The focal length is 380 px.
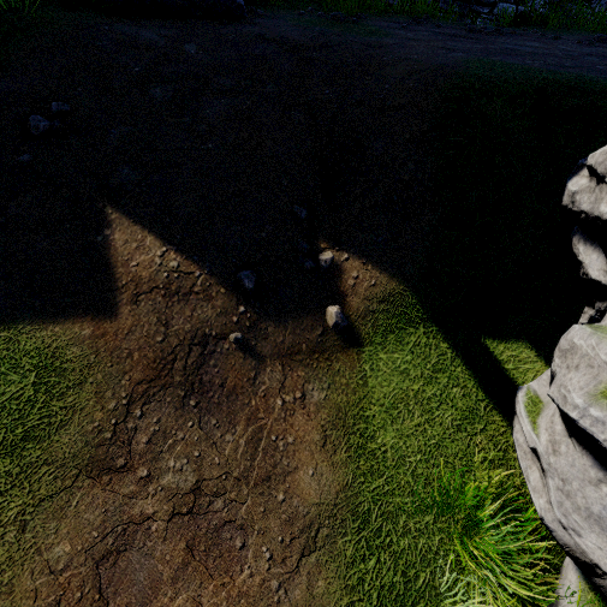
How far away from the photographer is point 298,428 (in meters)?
4.84

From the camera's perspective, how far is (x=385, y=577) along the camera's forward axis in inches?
171

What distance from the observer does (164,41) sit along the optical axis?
255 inches

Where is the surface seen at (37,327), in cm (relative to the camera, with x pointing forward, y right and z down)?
(429, -293, 25)

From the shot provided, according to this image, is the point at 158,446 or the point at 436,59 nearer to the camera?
the point at 158,446

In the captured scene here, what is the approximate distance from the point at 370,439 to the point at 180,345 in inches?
104

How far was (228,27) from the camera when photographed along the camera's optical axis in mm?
7411

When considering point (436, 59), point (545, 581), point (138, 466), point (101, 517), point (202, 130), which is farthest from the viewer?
point (436, 59)

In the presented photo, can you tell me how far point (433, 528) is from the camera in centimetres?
466

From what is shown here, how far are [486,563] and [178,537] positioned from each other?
3335 mm

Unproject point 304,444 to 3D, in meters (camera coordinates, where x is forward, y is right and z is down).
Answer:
(4.78, 0.01, 1.67)

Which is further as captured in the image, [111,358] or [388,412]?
[388,412]

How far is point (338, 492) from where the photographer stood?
15.2ft

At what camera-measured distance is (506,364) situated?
5.42m

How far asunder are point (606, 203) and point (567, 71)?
181 inches

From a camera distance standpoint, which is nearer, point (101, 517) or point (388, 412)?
point (101, 517)

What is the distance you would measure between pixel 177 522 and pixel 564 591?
3.97 meters

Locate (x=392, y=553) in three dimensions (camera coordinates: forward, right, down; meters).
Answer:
(4.49, 0.98, 2.75)

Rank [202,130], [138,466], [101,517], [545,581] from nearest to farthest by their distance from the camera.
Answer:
[101,517], [138,466], [545,581], [202,130]

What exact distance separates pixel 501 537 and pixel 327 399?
7.90 ft

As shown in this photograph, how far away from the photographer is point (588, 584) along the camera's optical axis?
13.1ft

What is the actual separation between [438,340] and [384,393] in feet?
3.63

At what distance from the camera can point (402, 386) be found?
17.4ft
